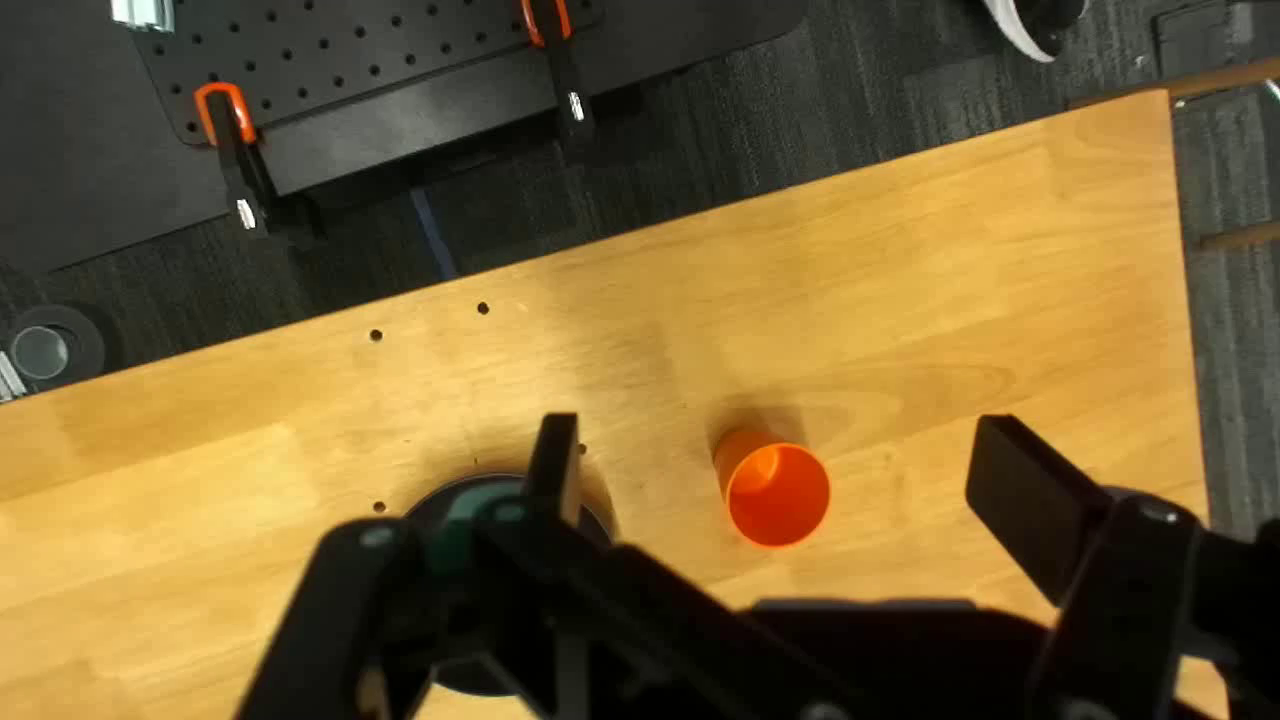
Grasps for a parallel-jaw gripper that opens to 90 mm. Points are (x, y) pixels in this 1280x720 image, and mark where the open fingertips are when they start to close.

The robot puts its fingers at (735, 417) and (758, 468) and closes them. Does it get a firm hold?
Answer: Yes

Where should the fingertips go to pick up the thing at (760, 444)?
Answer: [[723, 423], [756, 473]]

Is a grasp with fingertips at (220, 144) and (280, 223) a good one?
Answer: No

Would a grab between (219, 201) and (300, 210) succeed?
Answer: Yes

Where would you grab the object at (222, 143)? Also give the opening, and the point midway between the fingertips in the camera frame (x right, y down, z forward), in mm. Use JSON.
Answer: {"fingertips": [[207, 186], [279, 147]], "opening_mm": 56, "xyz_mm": [-275, -136, 506]}

